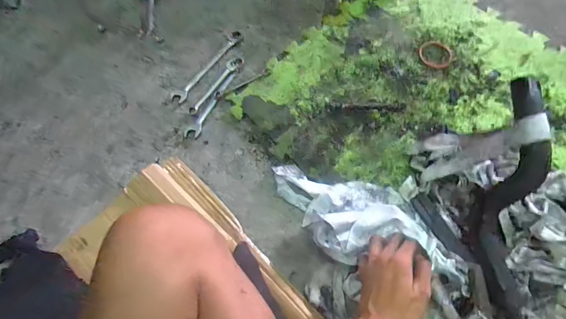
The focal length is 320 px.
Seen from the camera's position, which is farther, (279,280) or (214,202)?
(214,202)

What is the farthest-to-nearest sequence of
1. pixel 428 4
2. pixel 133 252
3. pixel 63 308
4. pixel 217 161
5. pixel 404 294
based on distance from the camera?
pixel 428 4
pixel 217 161
pixel 63 308
pixel 404 294
pixel 133 252

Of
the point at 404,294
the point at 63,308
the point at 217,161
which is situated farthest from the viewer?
the point at 217,161

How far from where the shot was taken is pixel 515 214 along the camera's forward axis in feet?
1.665

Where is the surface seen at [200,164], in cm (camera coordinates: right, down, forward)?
(-15.3, 0.9, 59.7)

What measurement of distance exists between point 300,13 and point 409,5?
0.794ft

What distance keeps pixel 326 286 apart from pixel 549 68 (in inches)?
23.88

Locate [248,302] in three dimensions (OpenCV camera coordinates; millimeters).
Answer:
(-40, 167, 380)

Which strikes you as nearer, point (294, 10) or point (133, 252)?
point (133, 252)

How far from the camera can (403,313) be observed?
38.3 cm

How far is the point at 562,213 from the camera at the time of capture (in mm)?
530

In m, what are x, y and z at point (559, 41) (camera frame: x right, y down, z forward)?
(0.597, -0.256, 0.699)

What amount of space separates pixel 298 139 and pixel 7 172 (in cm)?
56.3

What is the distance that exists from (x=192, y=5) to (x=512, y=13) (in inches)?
28.13

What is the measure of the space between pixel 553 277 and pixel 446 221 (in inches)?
6.18

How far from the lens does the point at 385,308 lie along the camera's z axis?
15.32 inches

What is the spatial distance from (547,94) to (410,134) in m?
0.278

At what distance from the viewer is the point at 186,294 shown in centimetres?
33.1

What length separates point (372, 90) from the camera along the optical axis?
64.2cm

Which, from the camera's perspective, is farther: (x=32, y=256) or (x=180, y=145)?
(x=180, y=145)

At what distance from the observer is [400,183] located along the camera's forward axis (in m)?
0.571

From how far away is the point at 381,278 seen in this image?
0.411 meters

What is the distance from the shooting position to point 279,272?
20.89 inches
